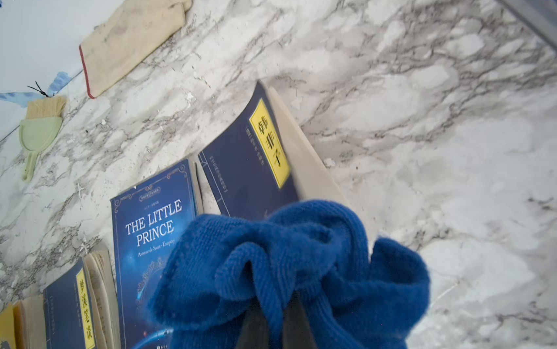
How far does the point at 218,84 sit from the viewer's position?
308 millimetres

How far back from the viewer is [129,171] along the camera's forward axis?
0.325 metres

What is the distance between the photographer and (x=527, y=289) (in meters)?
0.181

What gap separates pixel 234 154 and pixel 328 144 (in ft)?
0.361

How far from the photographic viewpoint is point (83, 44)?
15.84 inches

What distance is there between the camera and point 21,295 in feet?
1.119

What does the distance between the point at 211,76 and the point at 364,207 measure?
10.33 inches

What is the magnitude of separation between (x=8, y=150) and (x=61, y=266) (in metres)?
0.318

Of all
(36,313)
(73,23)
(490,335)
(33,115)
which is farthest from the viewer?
(33,115)

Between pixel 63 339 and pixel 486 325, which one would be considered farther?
pixel 63 339

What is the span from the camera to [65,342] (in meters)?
0.279

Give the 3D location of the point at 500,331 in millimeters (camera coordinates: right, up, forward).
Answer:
(172, -113, 180)

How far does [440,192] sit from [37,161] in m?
0.646

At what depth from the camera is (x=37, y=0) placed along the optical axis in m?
0.338

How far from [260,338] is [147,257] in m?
0.265

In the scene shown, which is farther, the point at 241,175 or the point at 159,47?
the point at 159,47

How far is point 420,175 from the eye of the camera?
21.5 centimetres

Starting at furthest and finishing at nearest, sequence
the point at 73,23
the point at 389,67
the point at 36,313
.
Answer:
the point at 73,23, the point at 36,313, the point at 389,67

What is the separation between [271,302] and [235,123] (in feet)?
0.748

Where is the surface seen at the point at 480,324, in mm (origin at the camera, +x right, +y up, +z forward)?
(159, -111, 184)

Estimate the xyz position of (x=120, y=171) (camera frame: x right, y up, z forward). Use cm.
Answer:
(-24.9, 0.5, 33.1)

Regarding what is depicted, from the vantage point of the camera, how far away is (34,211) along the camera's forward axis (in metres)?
0.374

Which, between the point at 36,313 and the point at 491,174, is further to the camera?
the point at 36,313
